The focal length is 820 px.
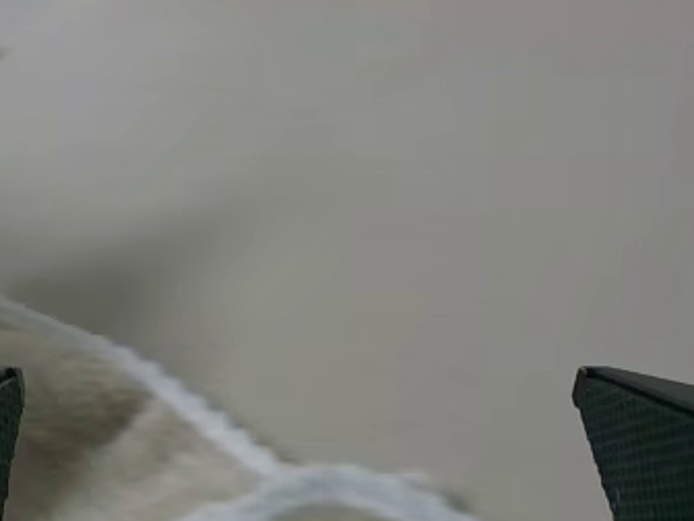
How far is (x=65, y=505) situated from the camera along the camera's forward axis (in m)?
0.198

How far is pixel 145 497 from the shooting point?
199 millimetres

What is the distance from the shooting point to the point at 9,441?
0.093 metres

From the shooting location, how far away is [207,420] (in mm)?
221

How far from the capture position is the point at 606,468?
0.336 ft

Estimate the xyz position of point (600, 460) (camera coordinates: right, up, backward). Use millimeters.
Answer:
(31, -25, -104)

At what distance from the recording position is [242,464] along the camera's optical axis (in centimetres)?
20.6

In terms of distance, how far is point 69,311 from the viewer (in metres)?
0.269

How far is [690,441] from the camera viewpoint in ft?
0.280

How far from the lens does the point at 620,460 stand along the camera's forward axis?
99 mm
